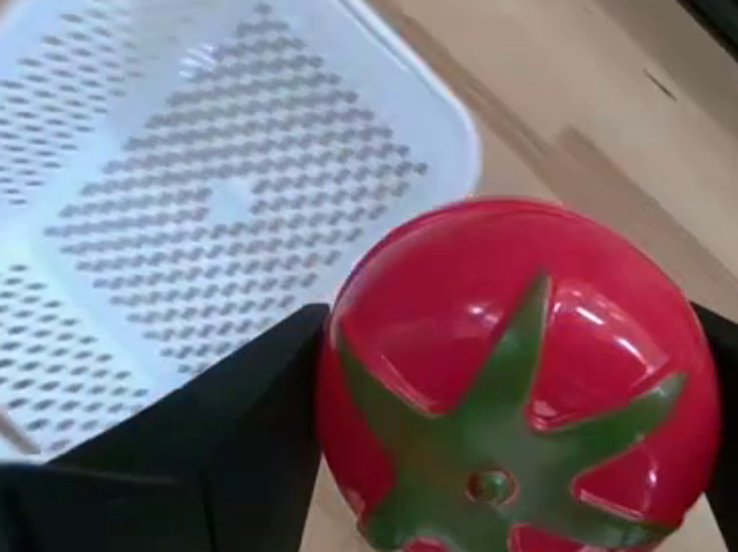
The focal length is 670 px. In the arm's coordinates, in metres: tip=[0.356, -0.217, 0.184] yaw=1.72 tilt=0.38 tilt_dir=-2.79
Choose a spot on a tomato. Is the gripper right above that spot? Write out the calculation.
Tomato: pixel (516, 410)
Spot straight below the gripper: (509, 332)
Offset right in the picture ≈ 0.000 m
Offset up in the picture ≈ -0.004 m
Picture right, in the arm's axes = (cos(yaw), sin(yaw)) = (cos(1.72), sin(1.72)) = (-0.149, 0.989)
Picture up, in the arm's axes = (-sin(yaw), cos(yaw)) = (-0.989, -0.149)
Move = offset right × picture right + offset up × picture up = 0.000 × (-0.149, 0.989) + (-0.004) × (-0.989, -0.149) = (0.004, 0.001) m
Target = tip + move = (0.356, -0.217) + (0.004, 0.001) = (0.360, -0.216) m
Length of the move = √(0.004² + 0.001²) = 0.004 m
Lined up (within 0.02 m)? 0.004 < 0.02, so yes
